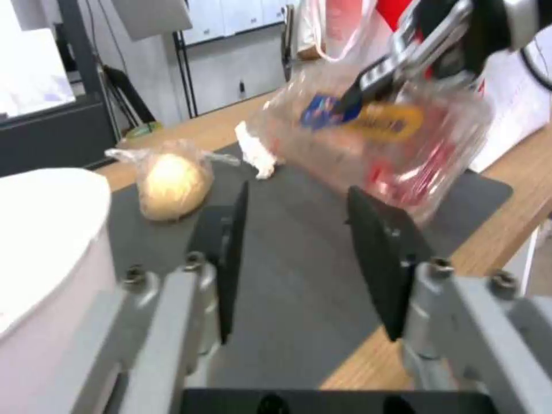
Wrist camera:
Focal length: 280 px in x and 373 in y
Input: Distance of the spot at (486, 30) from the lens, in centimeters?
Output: Approx. 20.6 centimeters
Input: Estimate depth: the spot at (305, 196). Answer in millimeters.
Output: Approx. 357 millimeters
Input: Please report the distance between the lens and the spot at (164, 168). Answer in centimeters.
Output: Approx. 33.8 centimeters
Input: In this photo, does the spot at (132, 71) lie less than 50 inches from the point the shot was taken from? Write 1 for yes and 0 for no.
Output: 0
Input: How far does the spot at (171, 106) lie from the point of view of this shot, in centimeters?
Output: Approx. 299.8 centimeters
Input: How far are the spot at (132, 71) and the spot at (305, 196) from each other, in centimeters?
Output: Approx. 293.1 centimeters
